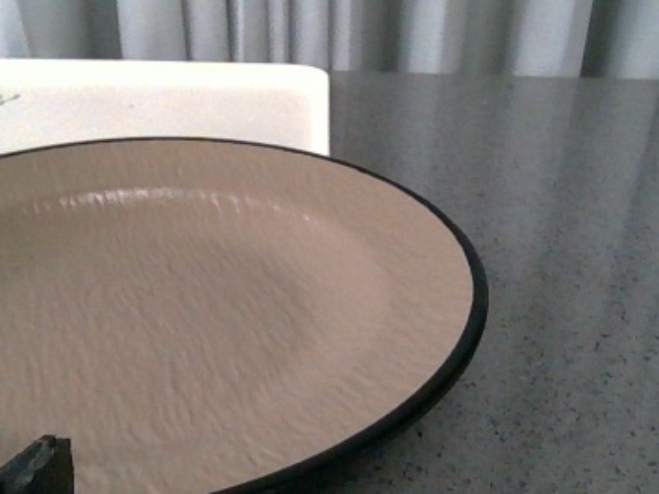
> How far would the fingers have to move in a straight line to touch the plate @ (219, 313)?
The gap between the jaw tips and the plate @ (219, 313) is about 6.5 inches.
